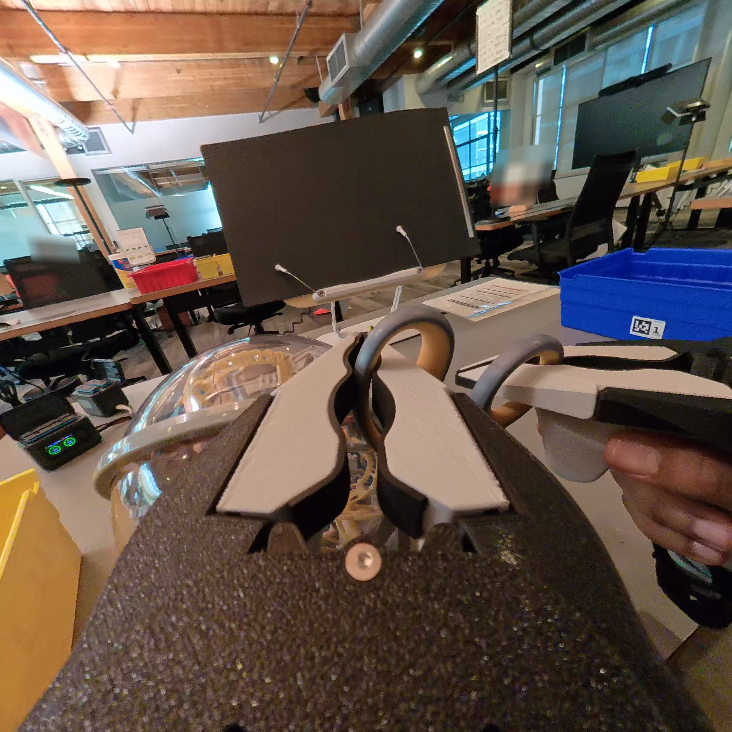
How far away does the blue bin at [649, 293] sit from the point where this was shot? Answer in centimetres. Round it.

44 centimetres

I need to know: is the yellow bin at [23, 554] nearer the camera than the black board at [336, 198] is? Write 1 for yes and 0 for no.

1

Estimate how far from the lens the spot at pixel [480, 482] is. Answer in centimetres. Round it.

7 centimetres

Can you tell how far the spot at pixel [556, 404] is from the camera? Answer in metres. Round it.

0.14 metres

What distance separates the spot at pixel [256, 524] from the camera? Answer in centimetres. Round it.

6 centimetres

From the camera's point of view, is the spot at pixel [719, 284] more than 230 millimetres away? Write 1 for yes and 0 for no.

1

